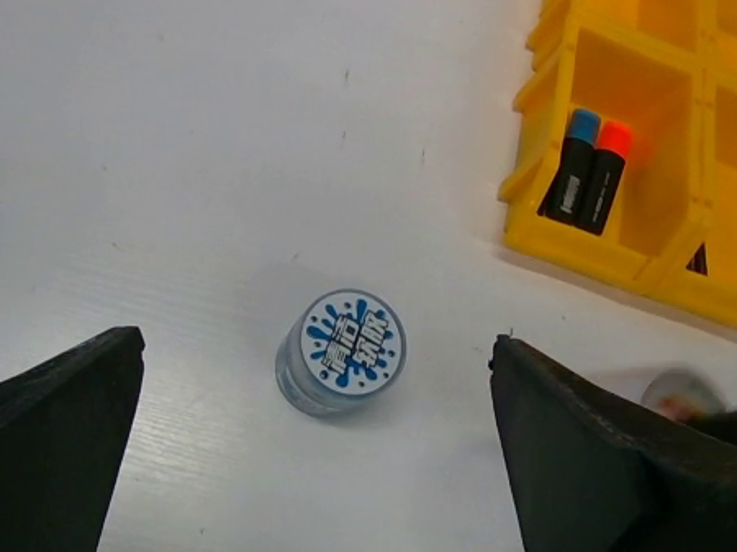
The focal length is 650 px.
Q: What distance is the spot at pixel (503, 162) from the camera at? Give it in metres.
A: 0.518m
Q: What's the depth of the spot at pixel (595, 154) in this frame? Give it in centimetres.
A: 53.0cm
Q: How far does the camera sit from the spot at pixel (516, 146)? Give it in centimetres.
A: 52.6cm
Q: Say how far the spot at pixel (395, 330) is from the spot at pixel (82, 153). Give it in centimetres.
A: 23.9cm
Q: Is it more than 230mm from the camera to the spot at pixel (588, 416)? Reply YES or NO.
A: NO
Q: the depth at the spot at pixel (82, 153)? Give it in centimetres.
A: 41.8cm
